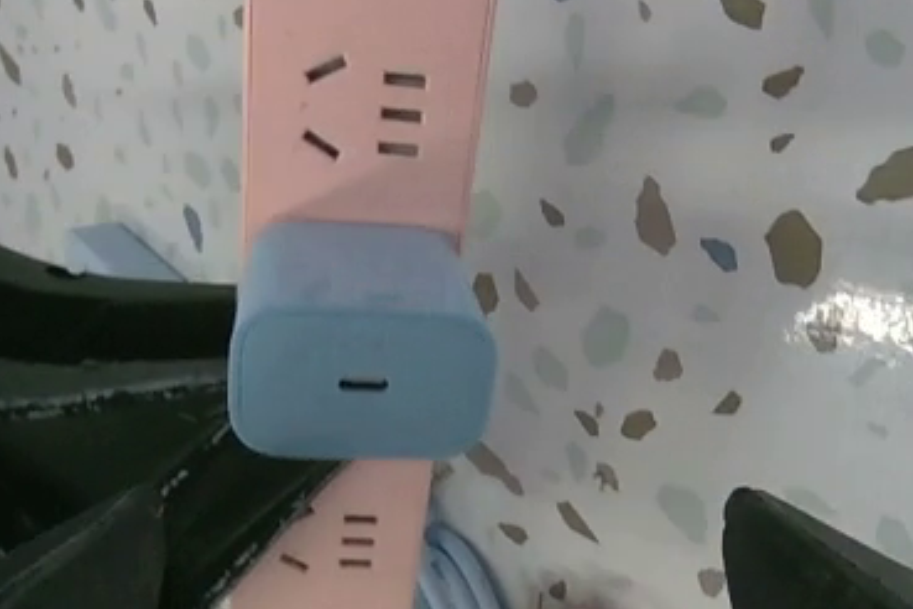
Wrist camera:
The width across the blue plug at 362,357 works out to 41 mm.
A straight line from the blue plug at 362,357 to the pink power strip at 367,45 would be 58 mm long.
